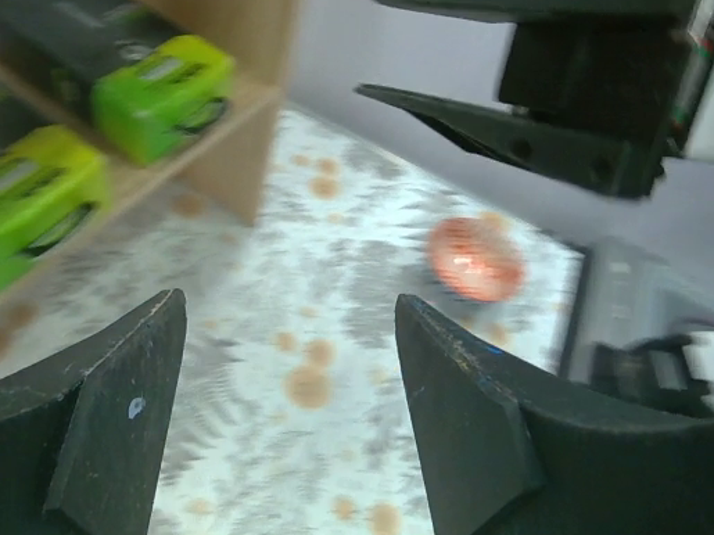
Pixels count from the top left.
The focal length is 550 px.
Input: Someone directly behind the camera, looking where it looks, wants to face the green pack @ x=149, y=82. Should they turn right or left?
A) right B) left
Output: B
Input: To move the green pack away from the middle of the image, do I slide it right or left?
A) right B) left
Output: B
